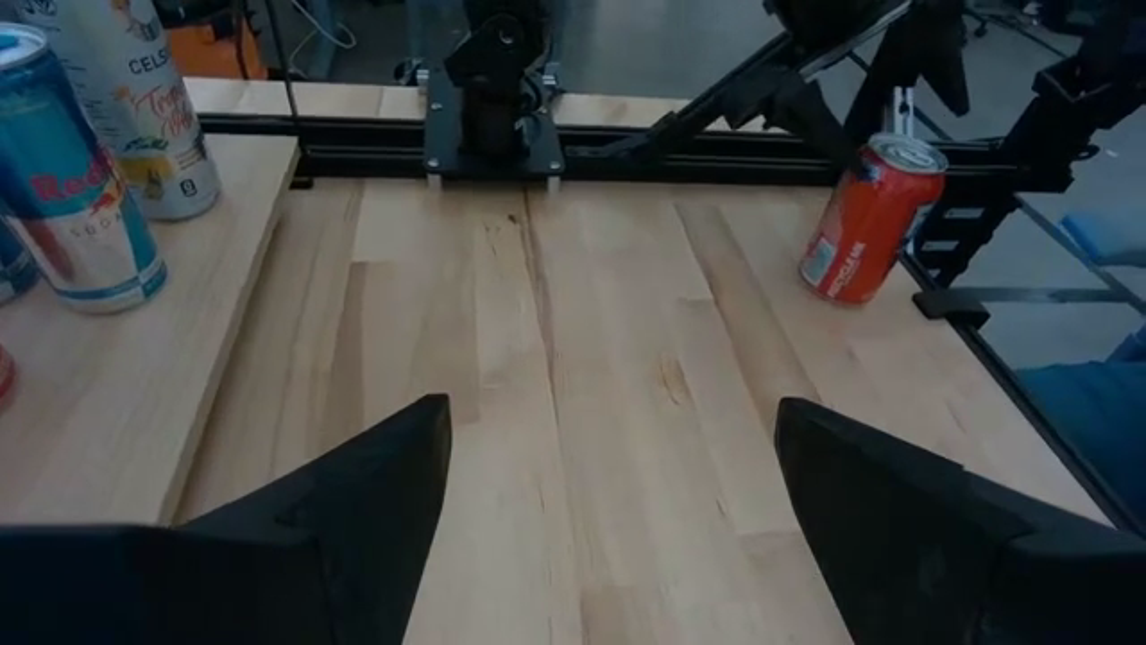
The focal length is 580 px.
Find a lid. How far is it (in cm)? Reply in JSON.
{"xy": [905, 153], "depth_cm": 39.9}
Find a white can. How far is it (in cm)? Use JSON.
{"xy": [104, 33], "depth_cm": 30.4}
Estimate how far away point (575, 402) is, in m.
0.37
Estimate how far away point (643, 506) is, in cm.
32.6
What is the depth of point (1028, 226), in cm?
215.0
